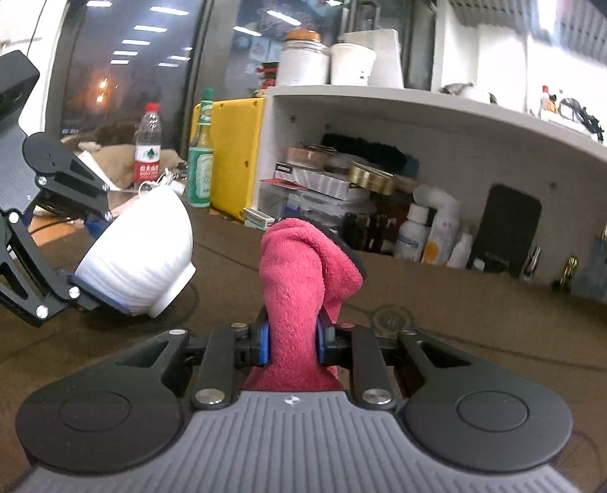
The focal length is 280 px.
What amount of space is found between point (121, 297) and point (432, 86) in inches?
108.75

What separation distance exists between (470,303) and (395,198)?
211 mm

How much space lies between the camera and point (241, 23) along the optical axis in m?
0.894

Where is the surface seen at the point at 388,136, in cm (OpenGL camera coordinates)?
(16.8, 20.2, -46.1)

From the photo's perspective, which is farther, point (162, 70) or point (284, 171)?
point (162, 70)

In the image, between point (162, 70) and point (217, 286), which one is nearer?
point (217, 286)

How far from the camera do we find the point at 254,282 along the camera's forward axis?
0.299m

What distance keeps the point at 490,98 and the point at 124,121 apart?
2.765 metres

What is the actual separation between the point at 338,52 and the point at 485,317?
0.422 meters

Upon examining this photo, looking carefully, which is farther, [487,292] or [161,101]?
[161,101]

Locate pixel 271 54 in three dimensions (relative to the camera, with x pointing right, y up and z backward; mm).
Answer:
(-103, 885, -1072)

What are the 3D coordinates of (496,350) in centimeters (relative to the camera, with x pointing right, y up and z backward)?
(17.7, -9.0, -19.1)

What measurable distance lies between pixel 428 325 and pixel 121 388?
0.249m

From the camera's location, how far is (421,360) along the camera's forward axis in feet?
0.231

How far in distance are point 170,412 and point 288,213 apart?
38.8 cm

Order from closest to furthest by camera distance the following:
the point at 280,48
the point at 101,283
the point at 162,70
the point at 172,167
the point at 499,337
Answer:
the point at 101,283 < the point at 499,337 < the point at 172,167 < the point at 162,70 < the point at 280,48

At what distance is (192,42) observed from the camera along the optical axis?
0.807 metres

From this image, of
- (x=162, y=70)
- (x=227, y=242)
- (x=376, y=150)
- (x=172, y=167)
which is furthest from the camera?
(x=162, y=70)

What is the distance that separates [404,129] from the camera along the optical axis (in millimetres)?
438

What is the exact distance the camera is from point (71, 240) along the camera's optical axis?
12.36 inches

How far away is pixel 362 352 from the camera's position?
8.2 cm

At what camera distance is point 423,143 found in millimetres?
420

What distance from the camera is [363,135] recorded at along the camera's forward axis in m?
0.488
